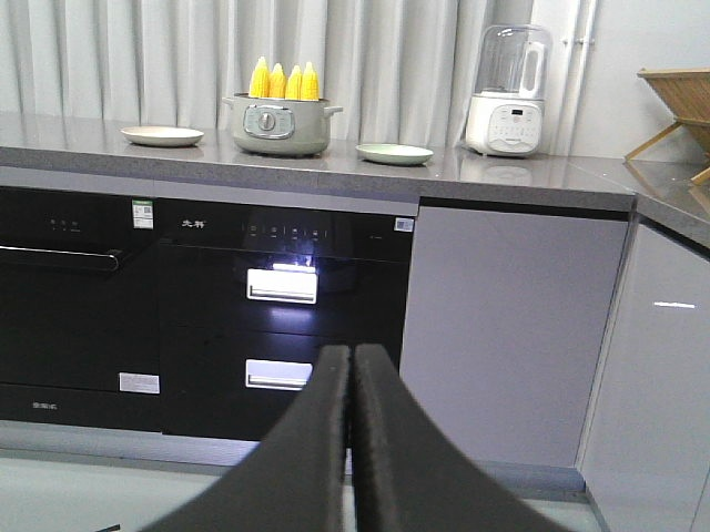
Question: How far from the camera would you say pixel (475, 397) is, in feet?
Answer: 4.5 ft

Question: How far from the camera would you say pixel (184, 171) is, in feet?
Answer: 3.9 ft

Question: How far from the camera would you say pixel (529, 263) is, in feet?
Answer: 4.1 ft

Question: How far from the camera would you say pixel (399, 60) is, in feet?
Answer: 5.6 ft

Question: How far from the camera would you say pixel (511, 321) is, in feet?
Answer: 4.2 ft

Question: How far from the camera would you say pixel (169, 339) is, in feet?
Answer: 4.4 ft

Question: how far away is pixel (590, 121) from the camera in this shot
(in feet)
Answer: 5.7 ft

